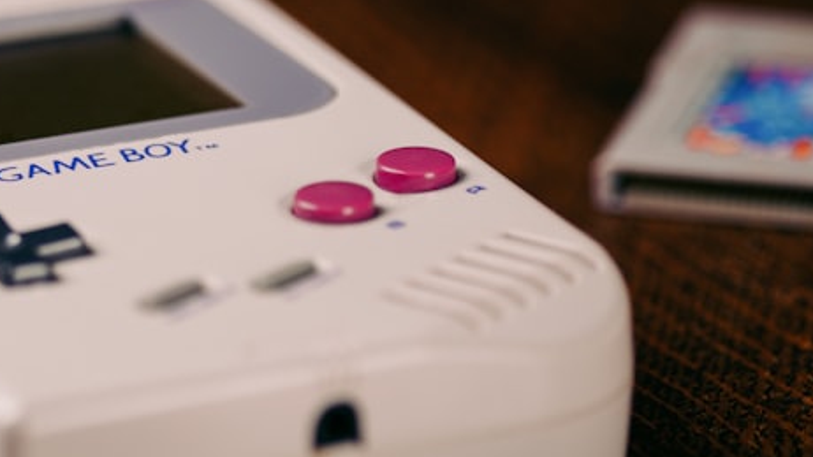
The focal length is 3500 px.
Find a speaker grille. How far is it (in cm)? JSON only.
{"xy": [495, 280], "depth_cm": 41.0}
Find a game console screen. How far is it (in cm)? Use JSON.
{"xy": [25, 90], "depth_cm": 47.4}
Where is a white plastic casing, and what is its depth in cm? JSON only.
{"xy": [153, 387], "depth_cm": 38.7}
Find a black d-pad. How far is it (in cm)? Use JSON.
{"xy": [2, 250], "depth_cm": 41.2}
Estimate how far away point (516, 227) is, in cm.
42.1
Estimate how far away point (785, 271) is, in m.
0.483
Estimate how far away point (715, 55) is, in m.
0.536
